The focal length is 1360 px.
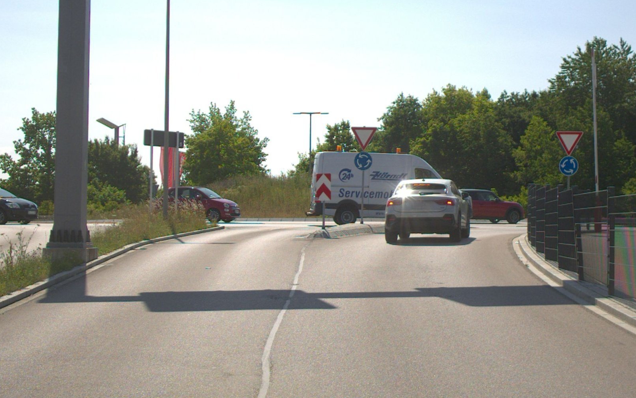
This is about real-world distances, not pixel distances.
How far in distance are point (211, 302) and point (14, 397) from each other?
750 centimetres

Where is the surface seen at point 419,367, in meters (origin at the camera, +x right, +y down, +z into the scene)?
(0.85, 1.40, 11.37)

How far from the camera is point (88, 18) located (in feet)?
83.9

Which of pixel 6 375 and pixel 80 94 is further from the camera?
pixel 80 94

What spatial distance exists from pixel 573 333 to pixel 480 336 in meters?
0.95

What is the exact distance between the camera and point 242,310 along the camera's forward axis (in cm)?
1639

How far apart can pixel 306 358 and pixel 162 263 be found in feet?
44.6

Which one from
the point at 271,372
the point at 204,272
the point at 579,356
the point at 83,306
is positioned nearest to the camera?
the point at 271,372

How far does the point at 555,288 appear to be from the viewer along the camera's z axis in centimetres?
1891

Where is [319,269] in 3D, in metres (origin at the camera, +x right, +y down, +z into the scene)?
(0.03, 1.20, 23.43)

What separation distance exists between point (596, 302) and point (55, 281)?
26.8ft

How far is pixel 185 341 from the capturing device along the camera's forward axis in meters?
13.3

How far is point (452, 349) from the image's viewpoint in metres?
12.6

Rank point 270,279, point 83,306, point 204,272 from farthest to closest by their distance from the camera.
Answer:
point 204,272
point 270,279
point 83,306

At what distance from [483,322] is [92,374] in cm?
491

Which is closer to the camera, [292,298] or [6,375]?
[6,375]

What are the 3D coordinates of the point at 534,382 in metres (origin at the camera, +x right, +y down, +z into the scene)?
(1.68, 1.41, 10.54)

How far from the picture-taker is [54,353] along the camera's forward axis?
1265 centimetres

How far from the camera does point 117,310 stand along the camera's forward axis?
1668 cm

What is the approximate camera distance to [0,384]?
1078 centimetres

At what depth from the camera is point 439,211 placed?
3226 cm

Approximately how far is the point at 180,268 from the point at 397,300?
750 centimetres

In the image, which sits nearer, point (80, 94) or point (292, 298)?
point (292, 298)
